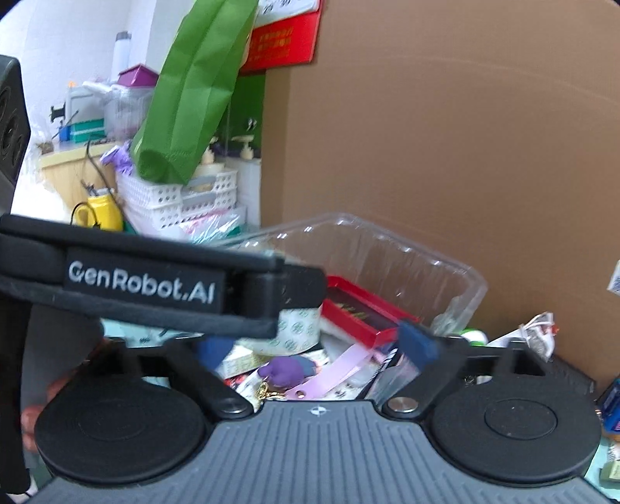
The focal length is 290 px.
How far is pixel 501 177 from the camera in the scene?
0.265 meters

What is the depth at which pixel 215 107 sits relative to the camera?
1.404ft

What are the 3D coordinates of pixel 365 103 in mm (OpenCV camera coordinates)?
(61, -195, 347)

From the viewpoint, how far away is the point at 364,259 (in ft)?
1.266

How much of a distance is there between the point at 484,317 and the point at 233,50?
1.797 feet

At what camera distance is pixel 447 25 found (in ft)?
0.776

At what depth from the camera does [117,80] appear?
670 millimetres

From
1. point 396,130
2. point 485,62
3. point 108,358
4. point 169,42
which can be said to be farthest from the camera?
point 169,42

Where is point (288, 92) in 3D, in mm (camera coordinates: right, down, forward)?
(-50, -259, 425)

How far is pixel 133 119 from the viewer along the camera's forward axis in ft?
1.854

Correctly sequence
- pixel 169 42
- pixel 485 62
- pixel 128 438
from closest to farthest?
pixel 128 438
pixel 485 62
pixel 169 42

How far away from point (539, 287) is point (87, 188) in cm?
84.2

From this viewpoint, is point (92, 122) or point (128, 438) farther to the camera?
point (92, 122)

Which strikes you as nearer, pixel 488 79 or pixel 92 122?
pixel 488 79

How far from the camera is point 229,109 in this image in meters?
0.571

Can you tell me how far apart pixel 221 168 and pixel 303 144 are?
22.8 cm

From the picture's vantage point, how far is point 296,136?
1.455 ft

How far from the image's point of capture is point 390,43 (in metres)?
0.292

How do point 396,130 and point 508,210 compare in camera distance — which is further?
point 396,130

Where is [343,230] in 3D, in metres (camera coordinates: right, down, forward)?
(0.034, -0.027, 0.391)

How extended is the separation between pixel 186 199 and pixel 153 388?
51.8cm

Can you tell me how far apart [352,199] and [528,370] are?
1.174ft

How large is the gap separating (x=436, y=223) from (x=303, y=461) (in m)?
0.334
